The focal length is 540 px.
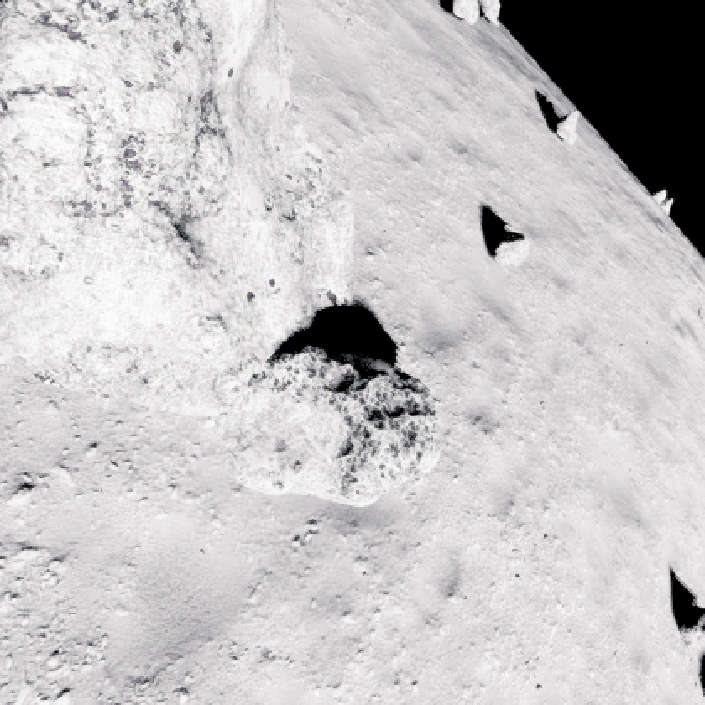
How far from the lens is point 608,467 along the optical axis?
28.1 ft

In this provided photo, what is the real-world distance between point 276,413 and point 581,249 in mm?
8909

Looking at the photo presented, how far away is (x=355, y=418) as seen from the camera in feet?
16.0

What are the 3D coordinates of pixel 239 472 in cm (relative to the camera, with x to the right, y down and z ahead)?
(-91, 99, 466)

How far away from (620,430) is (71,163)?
30.1 feet

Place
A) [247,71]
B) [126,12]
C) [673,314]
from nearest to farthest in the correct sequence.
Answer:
[126,12]
[247,71]
[673,314]

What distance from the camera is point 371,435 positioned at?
4.85m

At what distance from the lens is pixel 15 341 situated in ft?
13.1

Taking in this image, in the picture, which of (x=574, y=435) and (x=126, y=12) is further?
(x=574, y=435)

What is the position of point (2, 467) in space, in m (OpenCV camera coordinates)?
(-2.21, 0.72, 3.77)

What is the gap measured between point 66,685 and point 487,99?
11.4 meters

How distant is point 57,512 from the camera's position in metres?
3.85

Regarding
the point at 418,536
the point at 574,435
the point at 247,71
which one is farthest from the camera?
the point at 574,435

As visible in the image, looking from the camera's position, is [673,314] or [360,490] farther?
[673,314]

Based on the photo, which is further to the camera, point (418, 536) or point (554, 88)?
point (554, 88)

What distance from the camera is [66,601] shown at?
3.69 m

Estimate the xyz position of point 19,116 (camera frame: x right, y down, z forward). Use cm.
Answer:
(-180, -130, 312)

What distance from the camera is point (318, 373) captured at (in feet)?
16.1

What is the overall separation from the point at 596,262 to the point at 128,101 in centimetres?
1053

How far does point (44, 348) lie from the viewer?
4.03 metres

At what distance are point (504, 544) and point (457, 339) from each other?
2650 mm

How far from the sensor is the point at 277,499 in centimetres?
483

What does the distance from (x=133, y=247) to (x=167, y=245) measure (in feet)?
0.69
